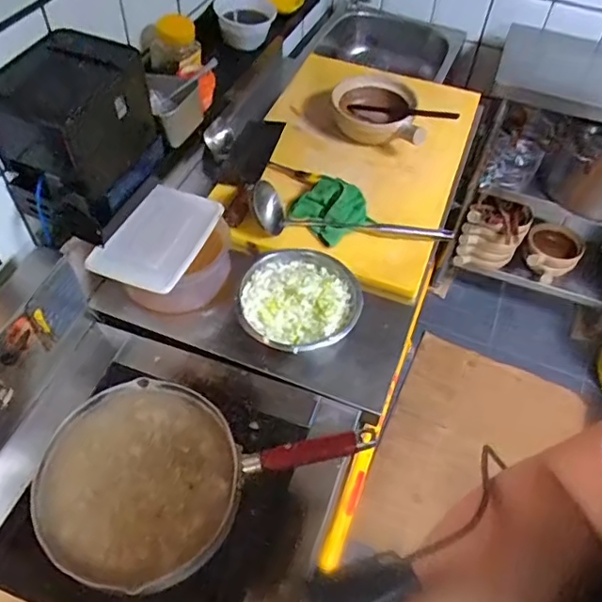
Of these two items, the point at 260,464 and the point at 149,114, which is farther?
the point at 149,114

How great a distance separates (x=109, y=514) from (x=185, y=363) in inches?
9.82

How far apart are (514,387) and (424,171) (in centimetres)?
83.8

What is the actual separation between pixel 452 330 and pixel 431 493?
1.697ft

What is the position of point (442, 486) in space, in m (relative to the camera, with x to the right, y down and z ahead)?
(0.368, 0.483, 1.445)

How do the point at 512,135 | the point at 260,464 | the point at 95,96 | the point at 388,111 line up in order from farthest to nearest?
1. the point at 512,135
2. the point at 388,111
3. the point at 95,96
4. the point at 260,464

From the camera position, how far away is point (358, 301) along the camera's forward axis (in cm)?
81.1

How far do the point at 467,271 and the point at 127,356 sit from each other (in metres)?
1.22

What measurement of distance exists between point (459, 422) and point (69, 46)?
1289 millimetres

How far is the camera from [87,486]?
61.5 cm

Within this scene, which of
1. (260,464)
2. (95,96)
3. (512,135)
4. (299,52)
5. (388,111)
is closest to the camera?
(260,464)

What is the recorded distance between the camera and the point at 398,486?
143.9cm

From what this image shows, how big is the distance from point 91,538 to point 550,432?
1.35 meters

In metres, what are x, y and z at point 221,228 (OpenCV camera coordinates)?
(-0.129, -0.118, 0.902)

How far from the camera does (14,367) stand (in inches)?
27.00

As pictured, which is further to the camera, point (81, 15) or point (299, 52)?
point (299, 52)

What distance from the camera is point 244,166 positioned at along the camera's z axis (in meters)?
1.04

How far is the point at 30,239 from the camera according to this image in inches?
30.99

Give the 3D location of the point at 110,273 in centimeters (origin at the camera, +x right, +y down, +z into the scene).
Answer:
(-26.7, -3.9, 78.0)

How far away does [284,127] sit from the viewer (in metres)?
1.09

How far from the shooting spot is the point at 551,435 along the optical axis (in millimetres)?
1554

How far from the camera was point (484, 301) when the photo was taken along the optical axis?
175.8cm

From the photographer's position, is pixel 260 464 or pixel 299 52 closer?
pixel 260 464
